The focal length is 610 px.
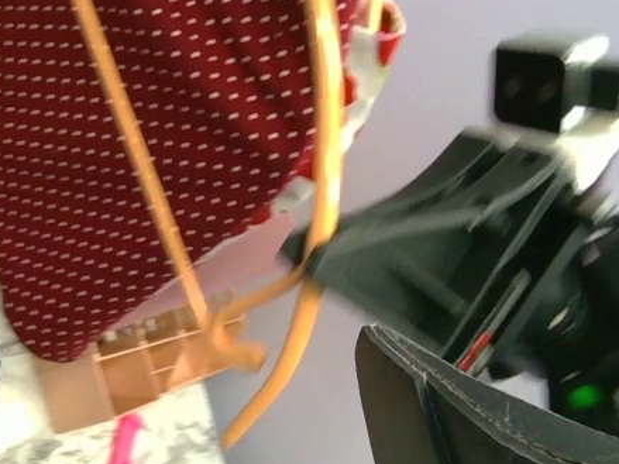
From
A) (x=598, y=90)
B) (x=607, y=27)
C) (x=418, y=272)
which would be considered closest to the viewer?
(x=418, y=272)

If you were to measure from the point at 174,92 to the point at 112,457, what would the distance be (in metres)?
0.476

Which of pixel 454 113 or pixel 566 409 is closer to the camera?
pixel 566 409

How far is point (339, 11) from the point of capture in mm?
362

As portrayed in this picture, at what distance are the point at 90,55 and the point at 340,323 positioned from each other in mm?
569

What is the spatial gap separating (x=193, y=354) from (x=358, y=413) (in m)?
0.242

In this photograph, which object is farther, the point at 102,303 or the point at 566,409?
the point at 102,303

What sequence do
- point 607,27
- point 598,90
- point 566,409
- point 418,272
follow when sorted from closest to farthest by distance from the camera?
1. point 418,272
2. point 598,90
3. point 566,409
4. point 607,27

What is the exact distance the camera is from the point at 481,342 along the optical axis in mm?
269

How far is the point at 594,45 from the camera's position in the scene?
0.297 m

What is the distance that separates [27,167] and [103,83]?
99 millimetres

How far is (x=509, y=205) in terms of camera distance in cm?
26.9

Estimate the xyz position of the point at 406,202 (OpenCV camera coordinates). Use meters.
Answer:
(0.039, -0.012, 0.265)

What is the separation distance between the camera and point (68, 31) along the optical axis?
40.1 cm

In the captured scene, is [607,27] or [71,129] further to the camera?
[607,27]

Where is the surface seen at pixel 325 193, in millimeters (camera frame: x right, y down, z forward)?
(5, -14, 236)

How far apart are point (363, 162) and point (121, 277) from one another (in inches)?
19.99

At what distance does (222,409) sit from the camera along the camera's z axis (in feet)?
2.972

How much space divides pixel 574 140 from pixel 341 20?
5.69 inches

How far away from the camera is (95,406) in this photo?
0.592m

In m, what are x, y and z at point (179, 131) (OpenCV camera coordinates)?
(-0.087, -0.067, 0.403)

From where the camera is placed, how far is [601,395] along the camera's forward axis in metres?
0.338

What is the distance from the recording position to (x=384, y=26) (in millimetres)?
435
